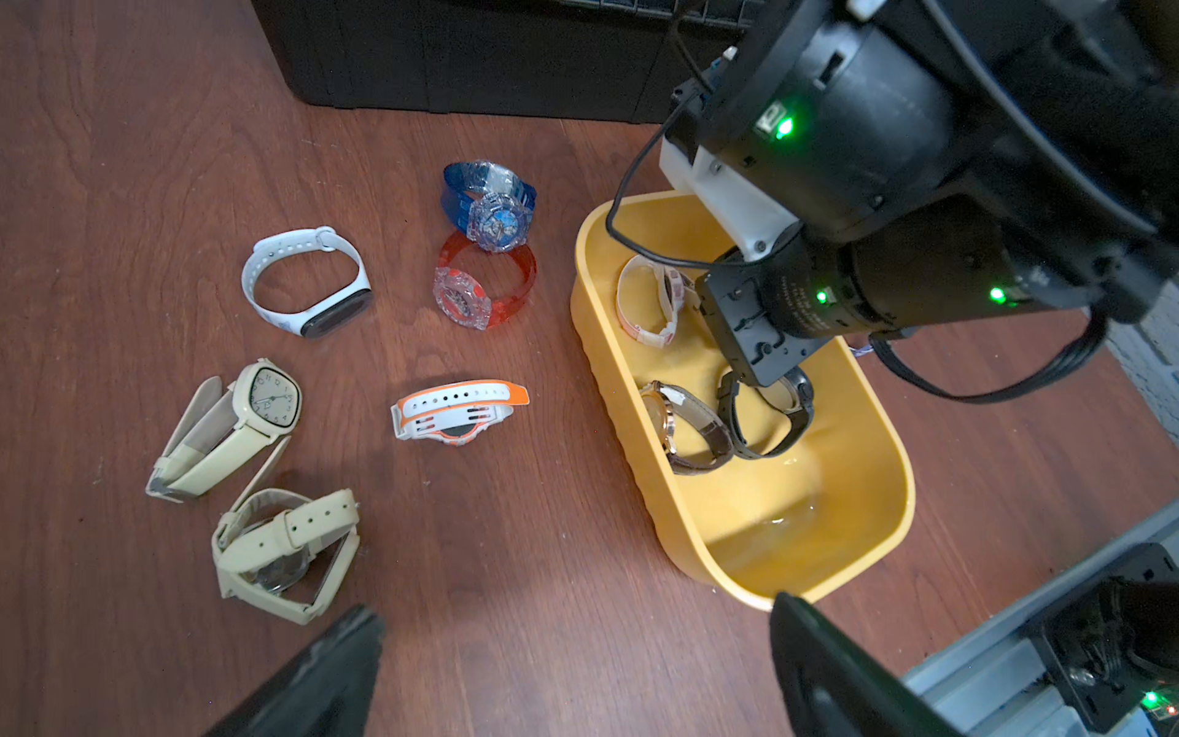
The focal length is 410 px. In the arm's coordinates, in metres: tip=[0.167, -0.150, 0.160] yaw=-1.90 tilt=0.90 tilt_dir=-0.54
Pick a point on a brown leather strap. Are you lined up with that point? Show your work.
Brown leather strap: pixel (695, 417)
Where the gripper would land, going straight down: (512, 579)
Error right in the image: about 0.118 m
Error up in the image: about 0.094 m
Image right, in the arm's axes = (cos(yaw), sin(yaw)) = (cos(-1.90), sin(-1.90)) = (-0.323, -0.946)
Image up, in the arm's axes = (-sin(yaw), cos(yaw)) = (0.946, -0.323)
Move = error right * image right + error up * image up = 0.118 * (-0.323, -0.946) + 0.094 * (0.946, -0.323) = (0.051, -0.142) m
Goal = tip + move = (0.167, -0.150) + (0.051, -0.142) = (0.218, -0.292) m
Distance to move = sqrt(0.051^2 + (-0.142)^2) = 0.151 m
Lined up (within 0.02 m)? 0.151 >= 0.02, so no
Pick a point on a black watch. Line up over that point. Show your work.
Black watch: pixel (793, 409)
Where the gripper would land, going straight down: (512, 579)
Error right in the image: about 0.188 m
Error up in the image: about 0.101 m
Image right, in the arm's axes = (cos(yaw), sin(yaw)) = (cos(-1.90), sin(-1.90)) = (-0.323, -0.946)
Image up, in the arm's axes = (-sin(yaw), cos(yaw)) = (0.946, -0.323)
Move = error right * image right + error up * image up = 0.188 * (-0.323, -0.946) + 0.101 * (0.946, -0.323) = (0.035, -0.210) m
Goal = tip + move = (0.167, -0.150) + (0.035, -0.210) = (0.202, -0.360) m
Distance to move = sqrt(0.035^2 + (-0.210)^2) = 0.213 m
Lined up already (within 0.02 m)? 0.213 >= 0.02, so no
